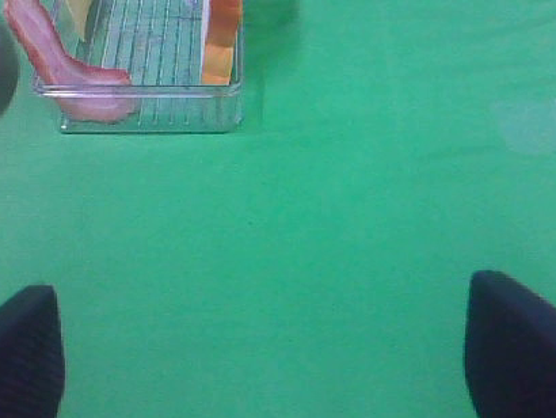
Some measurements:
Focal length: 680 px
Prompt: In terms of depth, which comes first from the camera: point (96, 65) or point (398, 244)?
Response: point (398, 244)

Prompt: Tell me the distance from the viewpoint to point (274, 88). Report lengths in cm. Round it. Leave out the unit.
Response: 48

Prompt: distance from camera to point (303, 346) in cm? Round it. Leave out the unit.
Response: 37

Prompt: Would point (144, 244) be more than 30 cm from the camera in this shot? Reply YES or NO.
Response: YES.

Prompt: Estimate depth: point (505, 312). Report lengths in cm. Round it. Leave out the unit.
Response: 11

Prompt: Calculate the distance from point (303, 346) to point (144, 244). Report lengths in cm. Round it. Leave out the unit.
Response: 11

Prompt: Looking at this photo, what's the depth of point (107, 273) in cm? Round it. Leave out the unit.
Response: 39

